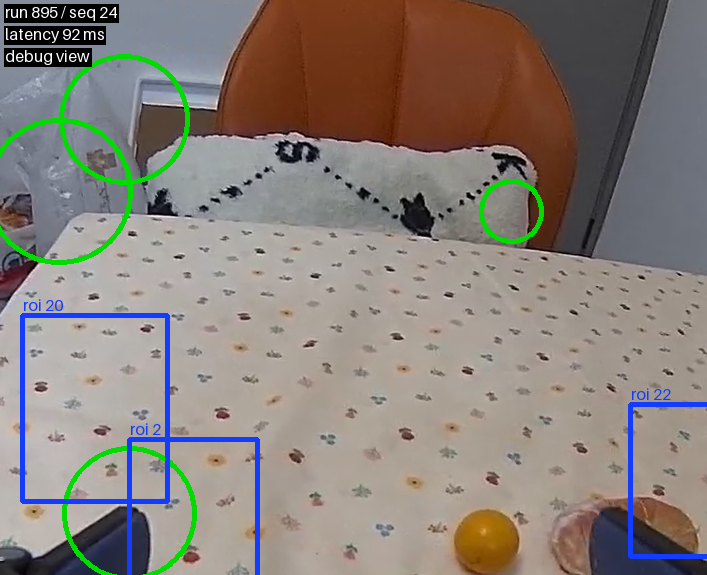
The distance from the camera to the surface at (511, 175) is 86.7 cm.
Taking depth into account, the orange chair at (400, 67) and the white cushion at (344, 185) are 23.9 cm apart.
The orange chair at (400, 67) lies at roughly 91.5 cm from the camera.
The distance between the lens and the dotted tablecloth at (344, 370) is 35.9 cm.
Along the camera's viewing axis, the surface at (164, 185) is 72.6 cm out.
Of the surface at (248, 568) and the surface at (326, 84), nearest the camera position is the surface at (248, 568).
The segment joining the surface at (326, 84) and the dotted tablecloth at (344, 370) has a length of 59.4 cm.
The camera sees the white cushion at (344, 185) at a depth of 78.2 cm.
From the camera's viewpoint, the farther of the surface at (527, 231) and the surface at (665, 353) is the surface at (527, 231).
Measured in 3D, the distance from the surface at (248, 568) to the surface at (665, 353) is 32.4 cm.
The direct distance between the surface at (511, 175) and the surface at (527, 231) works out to 7.7 cm.
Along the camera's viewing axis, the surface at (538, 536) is 27.2 cm out.
